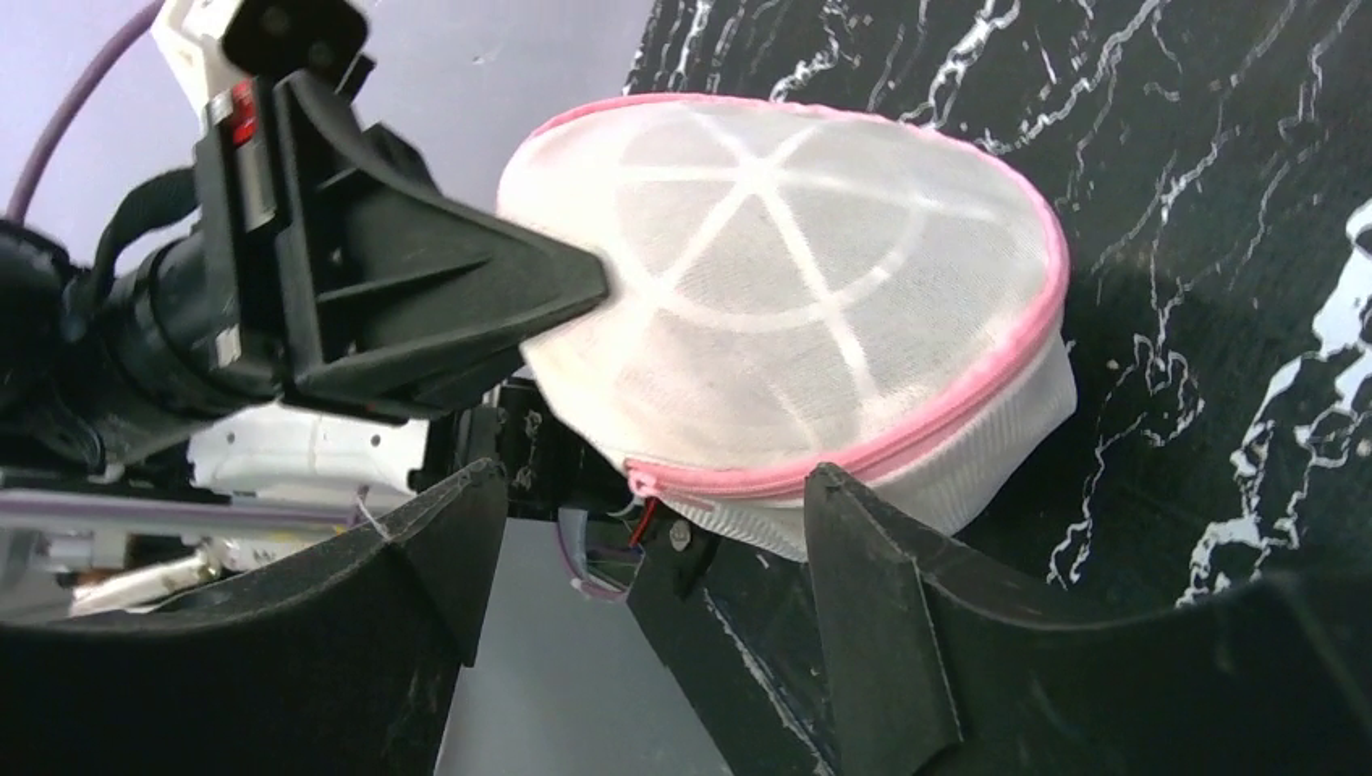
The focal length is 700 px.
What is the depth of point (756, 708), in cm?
36.1
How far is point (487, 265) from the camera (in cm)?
19.2
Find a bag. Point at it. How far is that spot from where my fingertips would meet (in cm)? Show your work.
Where the fingertips would meet: at (650, 478), depth: about 14.9 cm
Bag: at (825, 324), depth: about 17.1 cm
Ahead = object depth - fingertip depth = 17.1 - 14.9 = 2.2 cm
Right of the fingertips: about 4.2 cm
Down from the fingertips: about -3.5 cm
Total distance = sqrt(ahead^2 + right^2 + down^2) = sqrt(2.2^2 + 4.2^2 + (-3.5)^2) = 5.9 cm
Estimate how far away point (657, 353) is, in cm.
17.8
